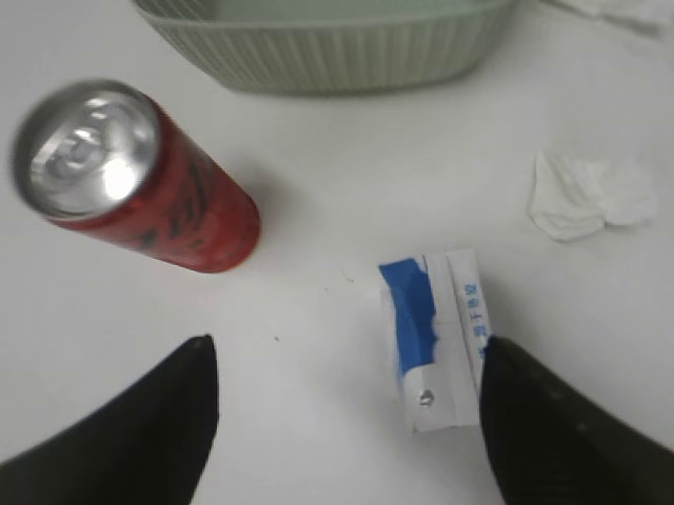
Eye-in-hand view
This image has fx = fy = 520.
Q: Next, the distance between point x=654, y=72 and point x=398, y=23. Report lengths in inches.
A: 6.9 in
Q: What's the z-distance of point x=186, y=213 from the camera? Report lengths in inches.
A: 8.3 in
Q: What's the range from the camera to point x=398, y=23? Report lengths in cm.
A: 22.5 cm
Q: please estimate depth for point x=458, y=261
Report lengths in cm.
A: 20.4 cm
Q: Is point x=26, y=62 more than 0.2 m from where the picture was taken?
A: yep
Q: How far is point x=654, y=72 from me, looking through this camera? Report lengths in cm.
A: 30.4 cm
